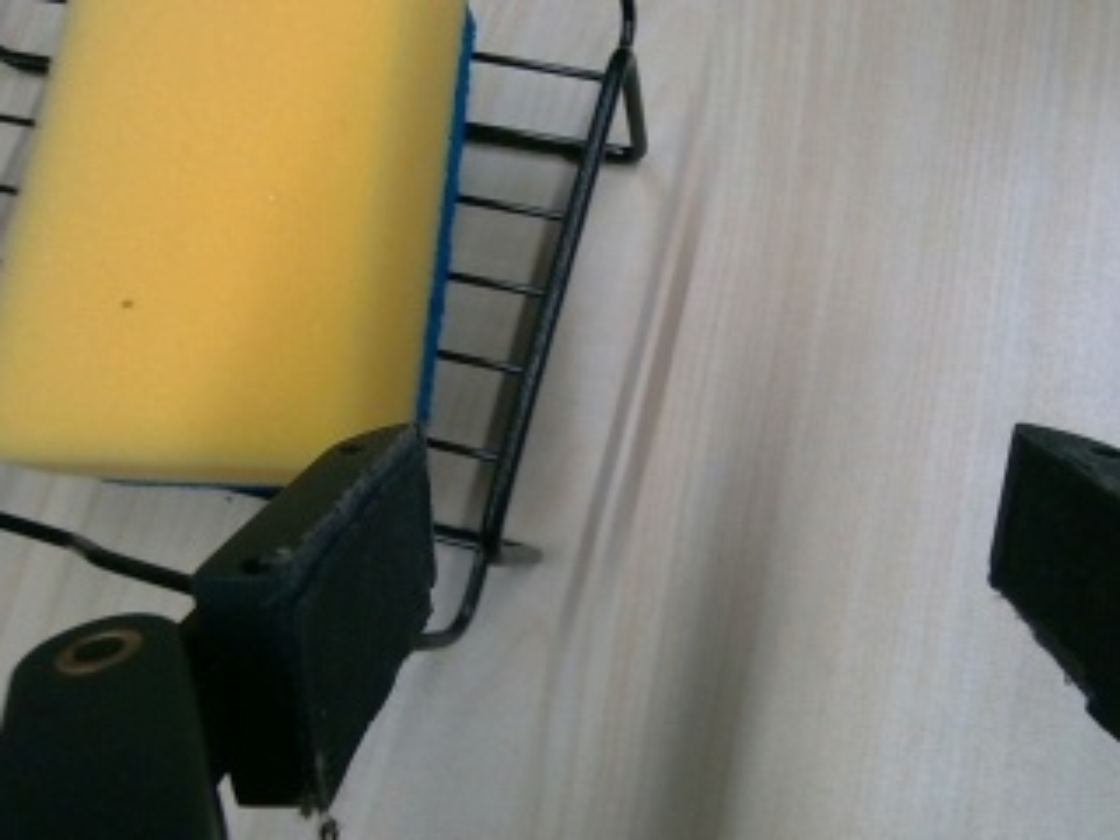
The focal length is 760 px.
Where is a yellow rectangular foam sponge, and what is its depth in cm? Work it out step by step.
Pixel: (208, 330)
Opposite edges: (19, 205), (436, 258)
Size in the image = sqrt((436 - 19)**2 + (258 - 205)**2) = 420 px
Real size ~ 7.3 cm
Distance from the camera = focal length * real size / size in the image = 760 * 7.3 / 420 = 13.2 cm
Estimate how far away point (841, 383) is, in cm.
18.1
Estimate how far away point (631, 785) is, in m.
0.166
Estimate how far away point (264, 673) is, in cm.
6.5
